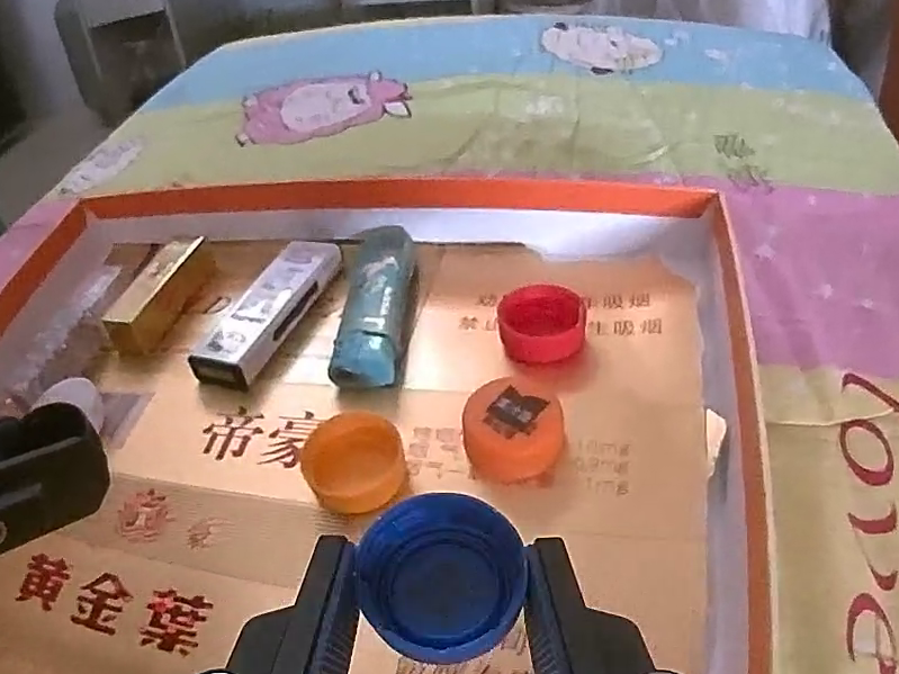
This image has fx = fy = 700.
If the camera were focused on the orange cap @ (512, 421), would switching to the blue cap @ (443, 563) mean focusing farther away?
No.

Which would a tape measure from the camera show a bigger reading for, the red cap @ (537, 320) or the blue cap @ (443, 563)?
The red cap.

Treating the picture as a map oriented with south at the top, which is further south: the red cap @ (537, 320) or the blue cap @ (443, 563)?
The red cap.

